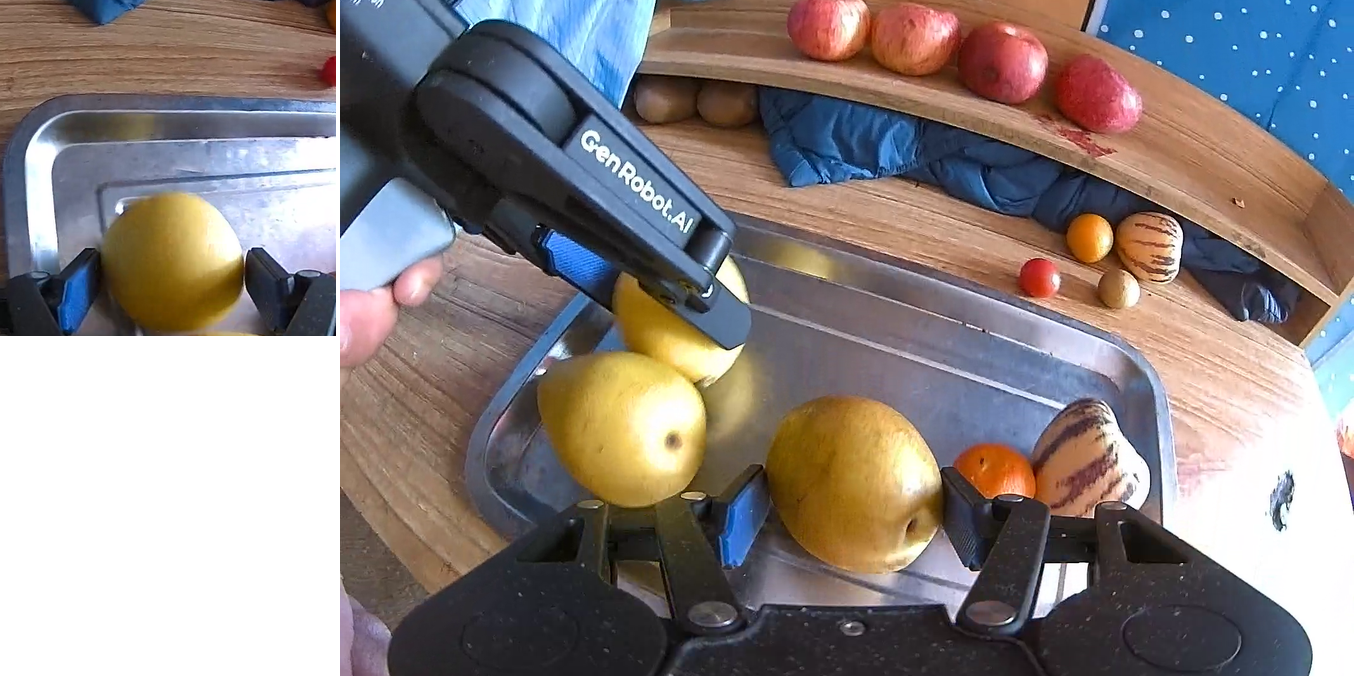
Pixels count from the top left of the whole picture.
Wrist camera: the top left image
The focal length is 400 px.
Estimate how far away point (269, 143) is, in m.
0.231
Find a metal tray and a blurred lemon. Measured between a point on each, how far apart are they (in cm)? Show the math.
Metal tray: at (31, 133), depth: about 17.4 cm
Blurred lemon: at (173, 258), depth: about 12.5 cm
Offset across the image: about 7.8 cm
Depth offset = 17.4 - 12.5 = 4.9 cm
Straight-line distance = sqrt(offset across the image^2 + depth offset^2) = sqrt(7.8^2 + 4.9^2) = 9.2 cm
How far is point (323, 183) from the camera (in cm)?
23.4
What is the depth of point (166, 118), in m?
0.205
